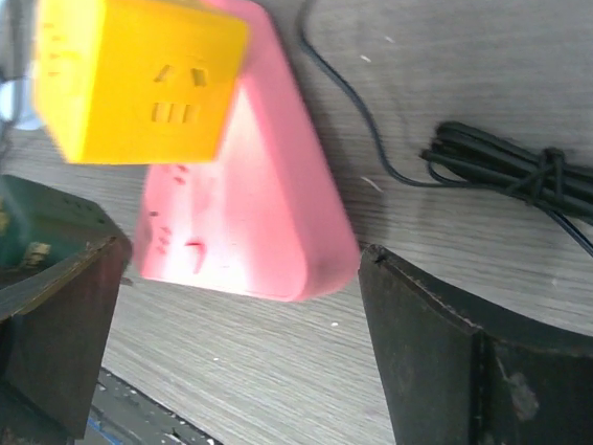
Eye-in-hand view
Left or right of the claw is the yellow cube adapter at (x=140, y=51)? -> left
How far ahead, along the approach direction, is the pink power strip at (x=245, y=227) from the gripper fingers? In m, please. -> 0.022m
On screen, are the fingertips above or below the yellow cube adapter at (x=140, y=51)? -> below
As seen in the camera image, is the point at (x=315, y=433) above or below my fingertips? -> below
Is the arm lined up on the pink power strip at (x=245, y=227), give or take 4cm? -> yes
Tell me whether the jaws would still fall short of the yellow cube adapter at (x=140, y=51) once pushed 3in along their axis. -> no
